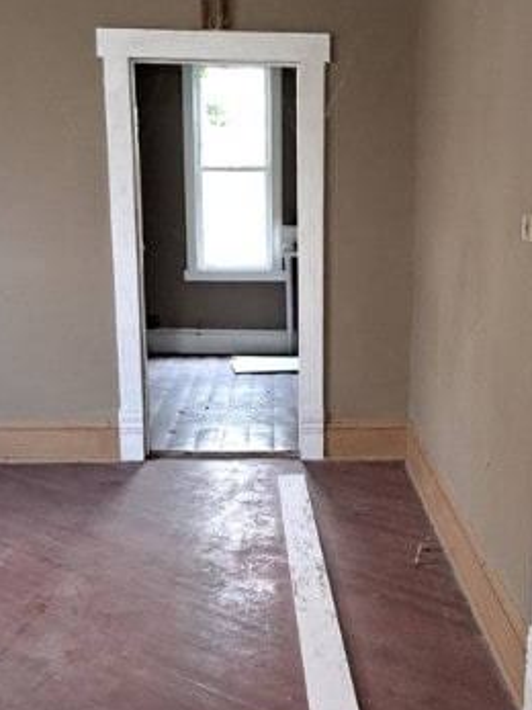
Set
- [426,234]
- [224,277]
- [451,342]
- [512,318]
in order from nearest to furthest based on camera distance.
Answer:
[512,318]
[451,342]
[426,234]
[224,277]

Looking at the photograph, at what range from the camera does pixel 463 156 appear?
445cm

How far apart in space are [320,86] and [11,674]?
3.73 m

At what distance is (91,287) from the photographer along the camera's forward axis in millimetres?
6193

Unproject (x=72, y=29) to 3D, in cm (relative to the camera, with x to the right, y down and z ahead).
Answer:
(-102, -171, 601)

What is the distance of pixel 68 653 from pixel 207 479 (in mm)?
2251

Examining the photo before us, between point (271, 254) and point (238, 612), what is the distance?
6417 mm

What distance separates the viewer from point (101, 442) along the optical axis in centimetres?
628

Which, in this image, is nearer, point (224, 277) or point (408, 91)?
point (408, 91)

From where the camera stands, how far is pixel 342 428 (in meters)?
6.28

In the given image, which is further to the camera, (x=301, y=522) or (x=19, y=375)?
(x=19, y=375)

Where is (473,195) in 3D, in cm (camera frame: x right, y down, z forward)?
(81, -61, 419)

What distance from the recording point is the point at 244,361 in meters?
9.53

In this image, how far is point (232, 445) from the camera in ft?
21.6

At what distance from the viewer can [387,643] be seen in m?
3.72

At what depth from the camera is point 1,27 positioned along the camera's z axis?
602 centimetres

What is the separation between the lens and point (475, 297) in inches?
163

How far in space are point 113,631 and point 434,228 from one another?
8.35 ft

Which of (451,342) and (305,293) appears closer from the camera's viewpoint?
(451,342)

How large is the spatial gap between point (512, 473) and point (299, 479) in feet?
8.32

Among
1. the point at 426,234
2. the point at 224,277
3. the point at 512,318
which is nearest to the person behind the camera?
the point at 512,318

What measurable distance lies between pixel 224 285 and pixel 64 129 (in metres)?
4.18

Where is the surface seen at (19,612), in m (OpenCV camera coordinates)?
(-0.94, 0.99, 4.07)
